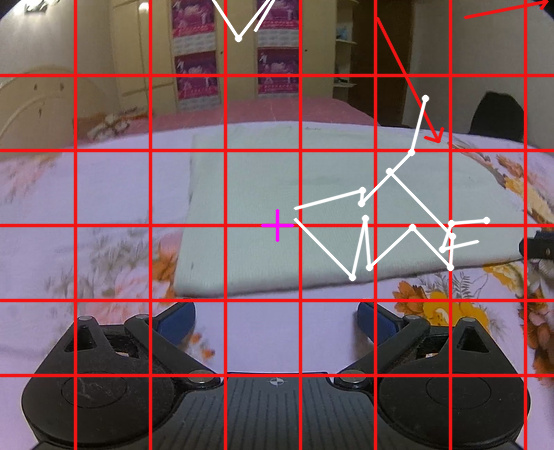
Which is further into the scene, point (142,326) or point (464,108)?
Point (464,108)

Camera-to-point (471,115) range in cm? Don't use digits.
One hundred seventy-four centimetres

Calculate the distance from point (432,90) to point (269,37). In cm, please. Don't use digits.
One hundred eighty-seven centimetres

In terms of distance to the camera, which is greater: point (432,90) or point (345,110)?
Point (432,90)

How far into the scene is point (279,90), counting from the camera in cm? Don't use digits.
Two hundred four centimetres

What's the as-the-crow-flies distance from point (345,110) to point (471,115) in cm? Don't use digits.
One hundred fifty-three centimetres

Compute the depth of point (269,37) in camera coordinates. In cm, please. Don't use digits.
One hundred sixty-eight centimetres

